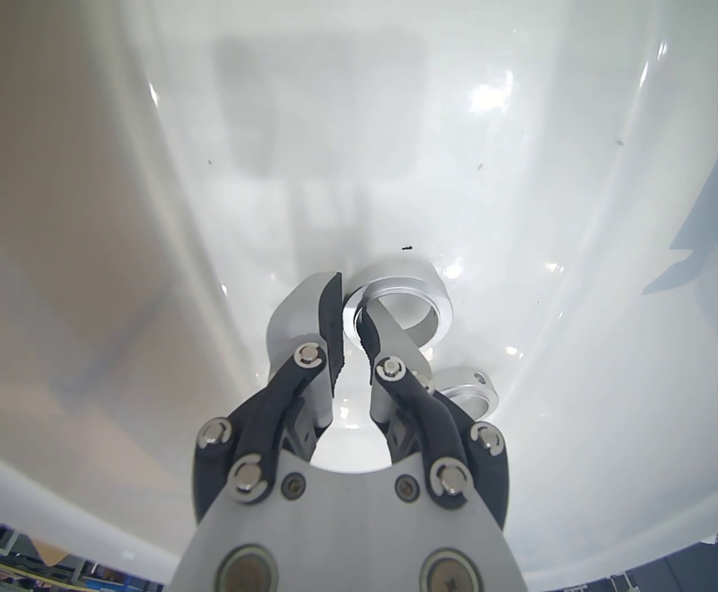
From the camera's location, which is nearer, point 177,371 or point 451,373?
point 177,371

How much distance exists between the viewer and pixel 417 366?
0.306 feet

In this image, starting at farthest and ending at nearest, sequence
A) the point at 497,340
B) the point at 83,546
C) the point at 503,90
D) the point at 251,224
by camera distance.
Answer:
1. the point at 497,340
2. the point at 251,224
3. the point at 503,90
4. the point at 83,546

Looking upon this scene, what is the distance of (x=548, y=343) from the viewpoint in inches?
6.11

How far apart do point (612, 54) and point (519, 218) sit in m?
0.062

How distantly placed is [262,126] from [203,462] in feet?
0.346

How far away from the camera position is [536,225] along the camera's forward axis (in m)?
0.113

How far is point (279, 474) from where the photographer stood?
0.201ft

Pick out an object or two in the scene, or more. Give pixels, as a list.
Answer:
- silver metal ring (418,294)

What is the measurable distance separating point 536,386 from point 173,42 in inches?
9.98

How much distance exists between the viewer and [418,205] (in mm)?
109

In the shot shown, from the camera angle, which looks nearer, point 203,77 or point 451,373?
point 203,77

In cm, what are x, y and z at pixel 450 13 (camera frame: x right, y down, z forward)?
(3.0, -8.6, 7.4)

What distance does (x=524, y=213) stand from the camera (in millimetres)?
111

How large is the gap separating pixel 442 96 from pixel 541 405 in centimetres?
21.3

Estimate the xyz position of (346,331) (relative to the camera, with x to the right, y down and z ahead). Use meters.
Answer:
(-0.001, 0.015, 0.132)

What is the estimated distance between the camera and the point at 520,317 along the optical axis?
144mm

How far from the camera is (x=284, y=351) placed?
0.094 m
